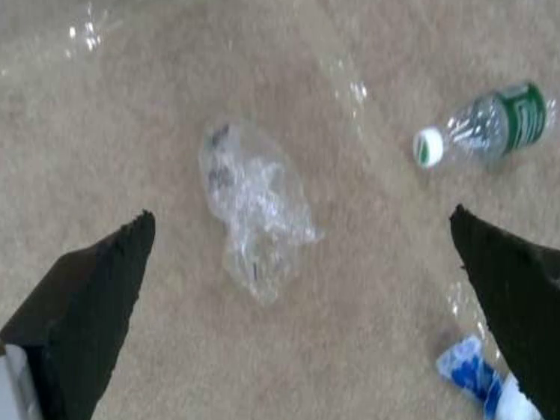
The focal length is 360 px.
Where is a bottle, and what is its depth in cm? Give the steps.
Pixel: (506, 120)
Endpoints: (416, 162), (549, 99)
Size in pixels = √((549 − 416)² + (162 − 99)²) = 147 px
Physical size ≈ 16.0 cm
Depth = focal length × physical size / size in pixels = 360 × 16.0 / 147 = 39.2 cm
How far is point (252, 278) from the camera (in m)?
0.349
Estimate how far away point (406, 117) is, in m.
0.447
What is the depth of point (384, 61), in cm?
45.7
